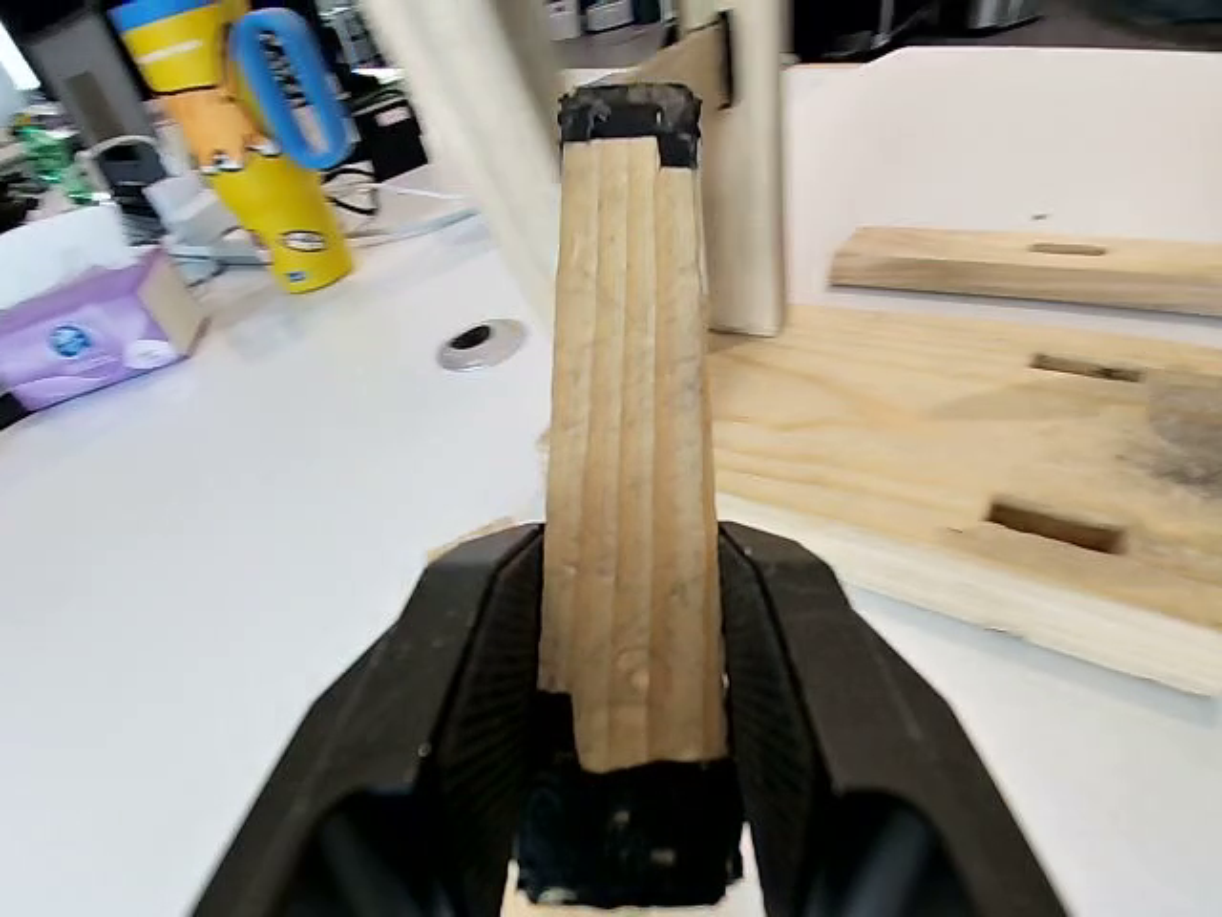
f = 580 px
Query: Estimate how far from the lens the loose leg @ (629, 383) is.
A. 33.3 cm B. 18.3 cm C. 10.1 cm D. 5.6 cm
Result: C. 10.1 cm
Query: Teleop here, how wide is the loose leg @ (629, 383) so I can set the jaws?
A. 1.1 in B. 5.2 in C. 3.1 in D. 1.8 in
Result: A. 1.1 in
